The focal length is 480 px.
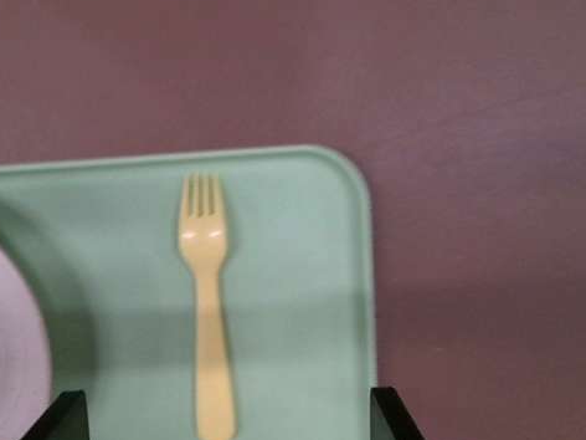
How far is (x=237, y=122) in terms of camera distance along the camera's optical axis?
26.4 cm

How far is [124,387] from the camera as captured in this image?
273 mm

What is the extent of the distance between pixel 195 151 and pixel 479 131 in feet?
0.516

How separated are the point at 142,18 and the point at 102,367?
198mm

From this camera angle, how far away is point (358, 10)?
0.856 ft

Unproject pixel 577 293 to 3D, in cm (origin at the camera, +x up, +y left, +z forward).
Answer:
(-4.2, -16.2, 28.3)

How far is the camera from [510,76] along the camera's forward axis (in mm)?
268

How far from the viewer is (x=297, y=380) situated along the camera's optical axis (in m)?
0.278

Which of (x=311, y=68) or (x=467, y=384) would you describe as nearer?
(x=311, y=68)

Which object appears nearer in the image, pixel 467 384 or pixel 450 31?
pixel 450 31

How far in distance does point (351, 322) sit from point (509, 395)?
4.11 inches

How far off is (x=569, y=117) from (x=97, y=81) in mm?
261

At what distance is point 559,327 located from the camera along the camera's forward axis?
0.935 ft

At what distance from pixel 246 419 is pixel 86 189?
0.161 m

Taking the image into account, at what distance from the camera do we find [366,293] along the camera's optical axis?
272 mm

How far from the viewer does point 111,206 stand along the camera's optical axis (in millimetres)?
263

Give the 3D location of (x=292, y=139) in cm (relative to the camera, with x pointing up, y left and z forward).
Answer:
(4.4, 0.1, 26.7)

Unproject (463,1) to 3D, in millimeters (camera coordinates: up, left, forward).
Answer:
(117, -91, 263)

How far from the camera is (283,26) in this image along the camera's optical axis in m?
0.260

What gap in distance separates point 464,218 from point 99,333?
0.715 ft

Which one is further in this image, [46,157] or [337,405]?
[337,405]
